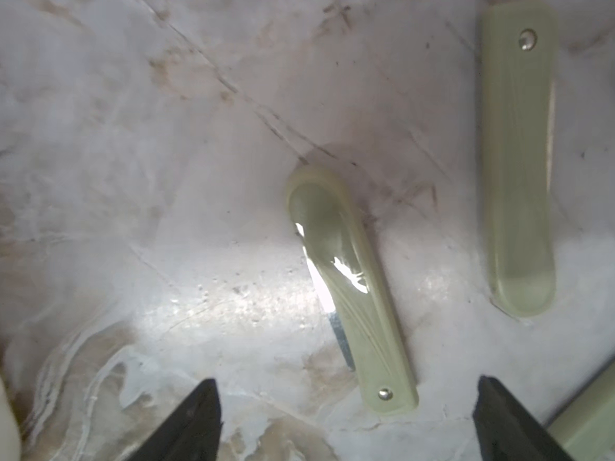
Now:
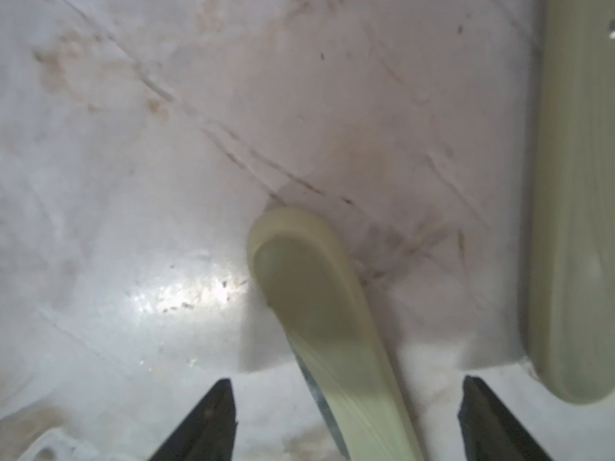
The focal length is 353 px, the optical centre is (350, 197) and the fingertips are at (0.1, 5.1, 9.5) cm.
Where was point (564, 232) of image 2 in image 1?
[502, 182]
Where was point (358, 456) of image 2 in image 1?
[361, 363]
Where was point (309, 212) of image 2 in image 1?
[326, 171]
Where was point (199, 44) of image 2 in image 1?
[257, 55]
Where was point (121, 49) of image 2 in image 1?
[206, 59]
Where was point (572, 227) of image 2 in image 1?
[507, 178]
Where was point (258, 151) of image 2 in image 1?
[292, 127]
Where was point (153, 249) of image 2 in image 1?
[216, 198]
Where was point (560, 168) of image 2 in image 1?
[496, 136]
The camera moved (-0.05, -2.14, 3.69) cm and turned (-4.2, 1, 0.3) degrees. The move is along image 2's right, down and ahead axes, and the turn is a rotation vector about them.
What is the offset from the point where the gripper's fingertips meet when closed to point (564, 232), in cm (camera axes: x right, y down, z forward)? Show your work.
In image 1: (502, 182)
Lens distortion: small
Without the rotation = (502, 182) rotated by (4.2, -1, -0.3) degrees = (495, 155)
Disparity in y = 155 - 232 = -77 px
Pixels from centre = 155 - 197 = -42 px
Depth = (focal length * move down - pixels from centre * move ahead) / disparity = (353 * (-2.14) - (-42) * 3.69) / (-77) = (-755.42 - (-154.98)) / (-77) = -600.44 / (-77) = 7.8 cm
Right of the camera = (x - centre x) * depth / focal length = (564 - 350) * 7.8 / 353 = 4.7 cm
Down from the camera = (y - centre y) * depth / focal length = (232 - 197) * 7.8 / 353 = 0.8 cm
From the fingertips = (right, down, depth) - fingertips = (4.7, 0.8, 7.8) - (0.1, 5.1, 9.5) = (4.6, -4.3, -1.7) cm
If I closed now, would that point be between the fingertips? no
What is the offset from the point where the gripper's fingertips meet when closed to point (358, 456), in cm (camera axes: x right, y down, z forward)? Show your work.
In image 1: (361, 363)
Lens distortion: small
Without the rotation = (361, 363) rotated by (4.2, -1, -0.3) degrees = (355, 332)
Disparity in y = 332 - 456 = -124 px
Pixels from centre = 332 - 197 = 135 px
Depth = (focal length * move down - pixels from centre * move ahead) / disparity = (353 * (-2.14) - 135 * 3.69) / (-124) = (-755.42 - 498.15) / (-124) = -1253.57 / (-124) = 10.1 cm
Right of the camera: about 0.2 cm
Down from the camera: about 6.9 cm
From the fingertips = (right, down, depth) - fingertips = (0.2, 6.9, 10.1) - (0.1, 5.1, 9.5) = (0.1, 1.8, 0.6) cm
If I closed now, would that point be between the fingertips? no
